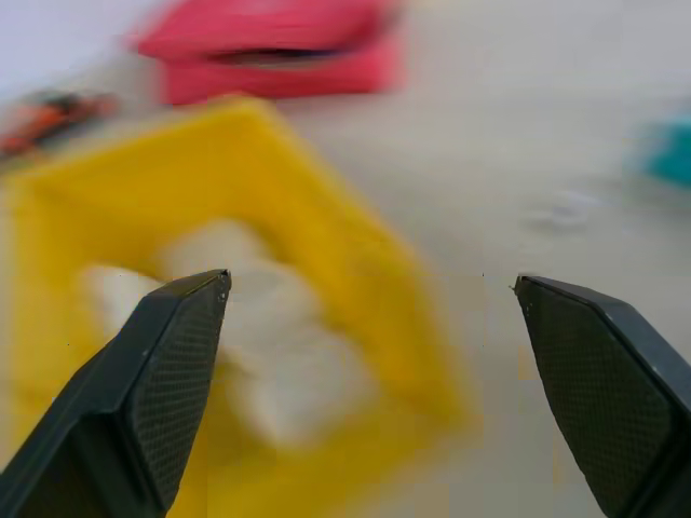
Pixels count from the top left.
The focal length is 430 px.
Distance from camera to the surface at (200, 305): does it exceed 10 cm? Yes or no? no
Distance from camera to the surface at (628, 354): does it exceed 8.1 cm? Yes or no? no
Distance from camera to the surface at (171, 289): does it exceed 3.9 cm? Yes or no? yes
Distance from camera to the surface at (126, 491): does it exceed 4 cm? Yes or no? yes
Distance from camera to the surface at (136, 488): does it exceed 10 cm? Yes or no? no
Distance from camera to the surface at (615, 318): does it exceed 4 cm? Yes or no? yes
